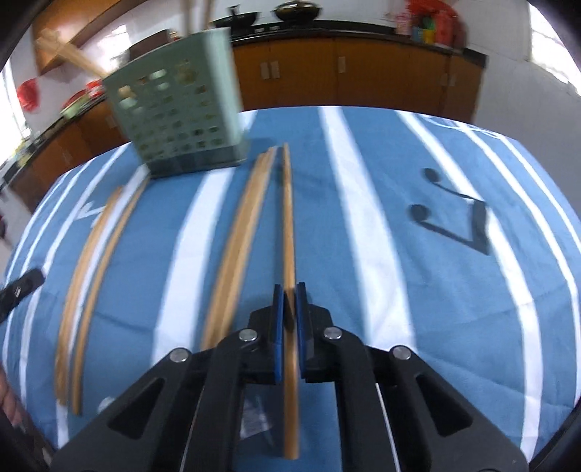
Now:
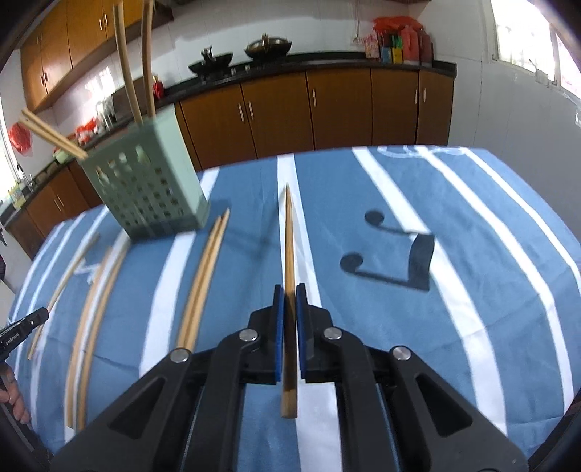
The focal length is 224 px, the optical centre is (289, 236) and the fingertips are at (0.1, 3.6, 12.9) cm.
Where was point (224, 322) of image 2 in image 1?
[280, 263]
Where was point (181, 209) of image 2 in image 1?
[220, 139]
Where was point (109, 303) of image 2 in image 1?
[117, 248]
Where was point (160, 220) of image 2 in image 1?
[192, 151]
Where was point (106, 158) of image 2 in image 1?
[138, 75]
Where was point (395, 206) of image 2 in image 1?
[448, 169]
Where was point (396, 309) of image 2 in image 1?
[464, 267]
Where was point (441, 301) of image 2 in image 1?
[499, 267]
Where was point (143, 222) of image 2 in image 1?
[170, 153]
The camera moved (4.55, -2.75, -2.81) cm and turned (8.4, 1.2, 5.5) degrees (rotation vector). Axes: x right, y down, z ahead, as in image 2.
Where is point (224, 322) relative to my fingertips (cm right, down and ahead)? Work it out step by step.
Same point in image 1: (280, 263)
Lens distortion: too large to triangulate
Estimated depth ≈ 16.5 cm
Right of the camera ≈ -5.2 cm
Down from the camera ≈ 6.9 cm
Offset = (right, down, depth) - fingertips = (-5.2, 6.9, 16.5) - (0.1, 3.6, 12.9) = (-5.3, 3.3, 3.6) cm
Between the fingers? no
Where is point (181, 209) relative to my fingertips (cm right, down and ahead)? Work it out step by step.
Same point in image 1: (220, 139)
Lens distortion: too large to triangulate
Estimated depth ≈ 23.3 cm
Right of the camera ≈ -12.4 cm
Down from the camera ≈ -3.1 cm
Offset = (right, down, depth) - fingertips = (-12.4, -3.1, 23.3) - (0.1, 3.6, 12.9) = (-12.5, -6.7, 10.4) cm
Between the fingers? no
